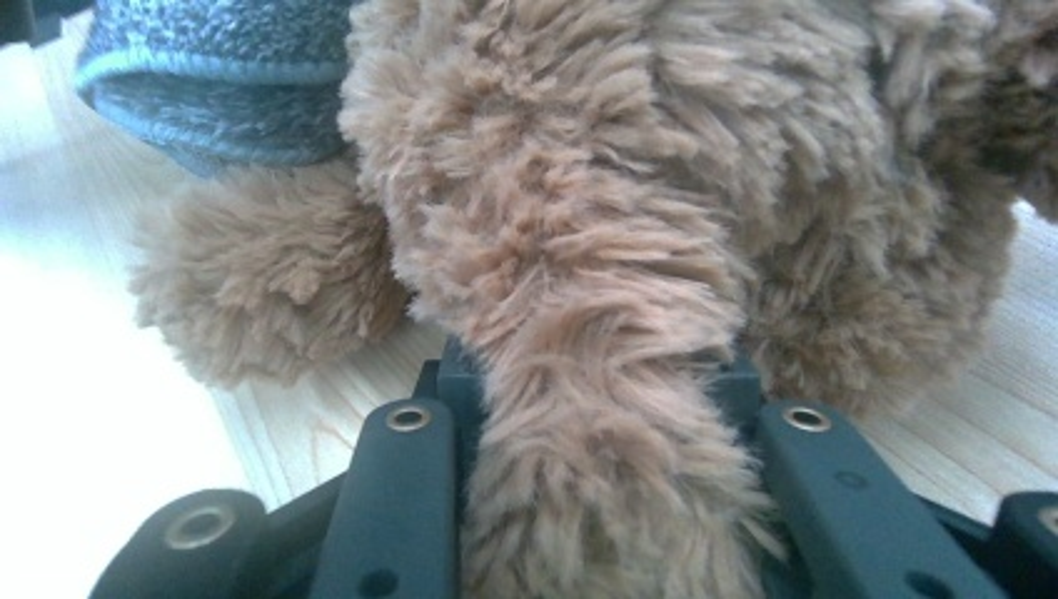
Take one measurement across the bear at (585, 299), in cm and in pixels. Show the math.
Actual span ≈ 15.7 cm
Edges: (140, 299), (994, 299)
Apparent span = 994 − 140 = 854 px
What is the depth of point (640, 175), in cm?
7.3
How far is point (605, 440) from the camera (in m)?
0.07
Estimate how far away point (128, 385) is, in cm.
17.2
